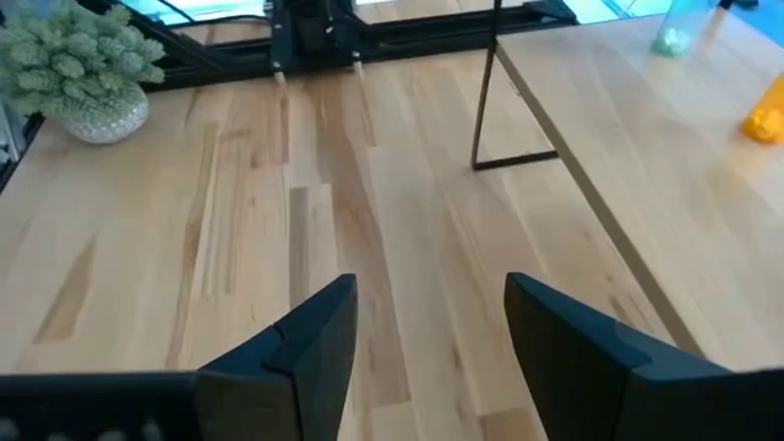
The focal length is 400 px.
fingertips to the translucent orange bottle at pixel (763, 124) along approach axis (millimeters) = 137
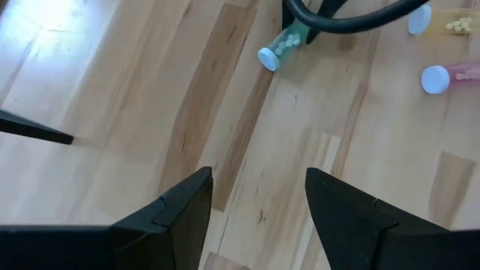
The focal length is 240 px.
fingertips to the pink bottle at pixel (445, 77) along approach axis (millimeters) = 133
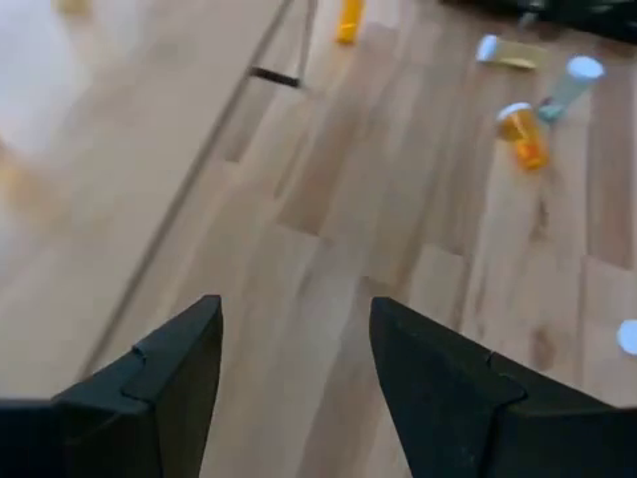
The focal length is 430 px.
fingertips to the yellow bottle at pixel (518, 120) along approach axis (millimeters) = 330
